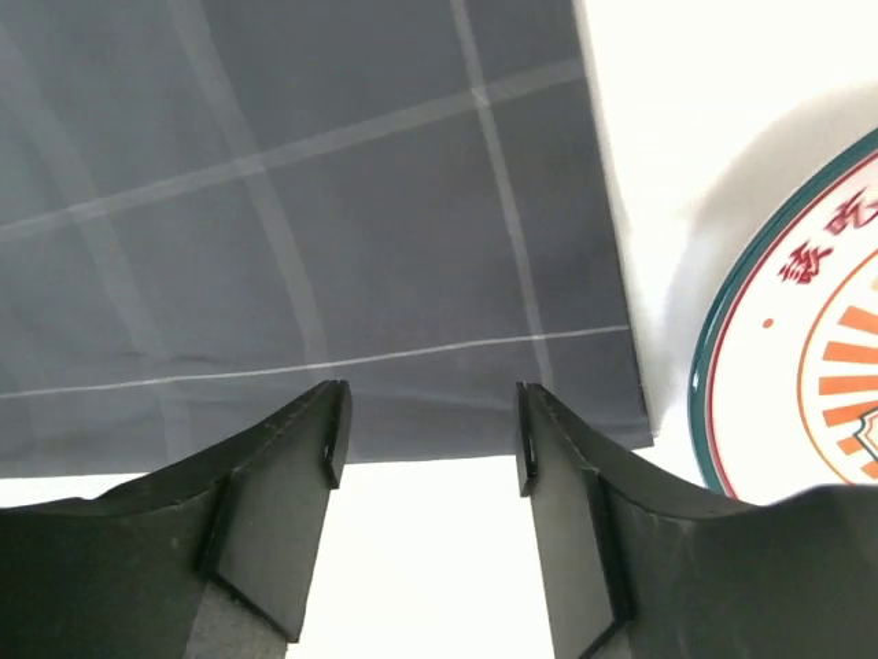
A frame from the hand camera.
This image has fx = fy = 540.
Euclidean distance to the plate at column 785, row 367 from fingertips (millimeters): 129
